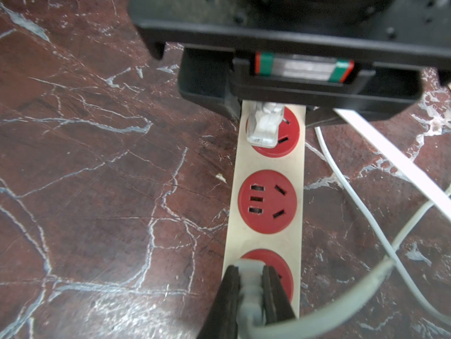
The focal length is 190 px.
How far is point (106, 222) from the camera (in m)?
0.128
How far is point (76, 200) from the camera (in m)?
0.127
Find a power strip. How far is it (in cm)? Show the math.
Position in the image: (246, 240)
Edge pixels: (230, 206), (302, 209)
Apparent size = √((302 - 230)² + (209 - 206)²) = 72 px
Real size ≈ 4.6 cm
Distance from the camera = focal length × real size / apparent size = 190 × 4.6 / 72 = 12.1 cm
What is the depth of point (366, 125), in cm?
7.5
